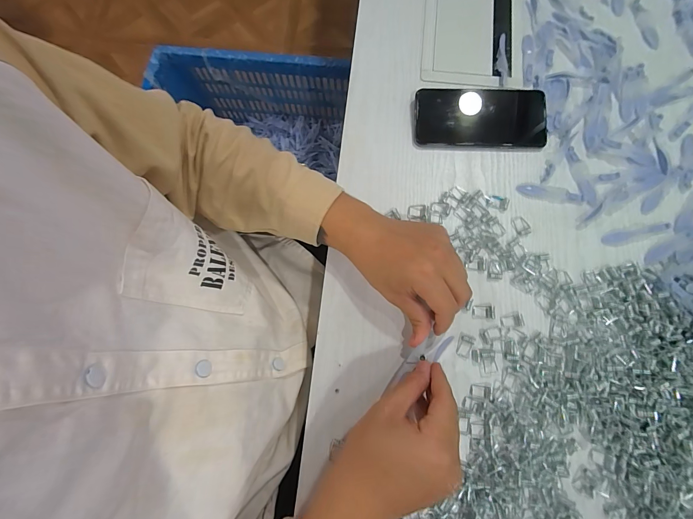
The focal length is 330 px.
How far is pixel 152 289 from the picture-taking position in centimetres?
28.8

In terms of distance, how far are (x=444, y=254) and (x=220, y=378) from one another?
0.243 metres

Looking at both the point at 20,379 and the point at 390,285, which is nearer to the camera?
the point at 20,379

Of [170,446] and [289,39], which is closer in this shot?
[170,446]

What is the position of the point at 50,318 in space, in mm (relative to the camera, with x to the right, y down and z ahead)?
(-182, 37, 206)

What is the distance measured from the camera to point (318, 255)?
0.468m

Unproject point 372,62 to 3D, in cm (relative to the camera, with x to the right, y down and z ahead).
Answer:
(3.8, -27.9, 46.8)

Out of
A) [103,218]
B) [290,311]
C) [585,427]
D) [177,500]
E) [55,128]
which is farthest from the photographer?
[290,311]

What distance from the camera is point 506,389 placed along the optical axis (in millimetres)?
341

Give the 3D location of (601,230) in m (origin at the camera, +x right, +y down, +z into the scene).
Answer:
(0.300, -0.033, 0.381)

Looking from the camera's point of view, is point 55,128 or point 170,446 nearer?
point 55,128

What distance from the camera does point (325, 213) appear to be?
346 mm

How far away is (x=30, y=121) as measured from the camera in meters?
0.214

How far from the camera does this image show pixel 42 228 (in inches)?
8.37

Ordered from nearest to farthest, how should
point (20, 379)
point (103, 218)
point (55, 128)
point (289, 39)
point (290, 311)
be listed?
point (20, 379) < point (55, 128) < point (103, 218) < point (290, 311) < point (289, 39)

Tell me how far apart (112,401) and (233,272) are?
14.7 cm

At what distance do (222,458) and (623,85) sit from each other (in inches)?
25.41

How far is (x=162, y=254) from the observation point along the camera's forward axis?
0.941 feet

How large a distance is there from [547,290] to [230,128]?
0.398 metres

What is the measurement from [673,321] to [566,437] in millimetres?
167

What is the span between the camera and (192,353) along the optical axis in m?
0.309

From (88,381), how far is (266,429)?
0.182 m

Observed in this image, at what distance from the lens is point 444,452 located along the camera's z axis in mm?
238
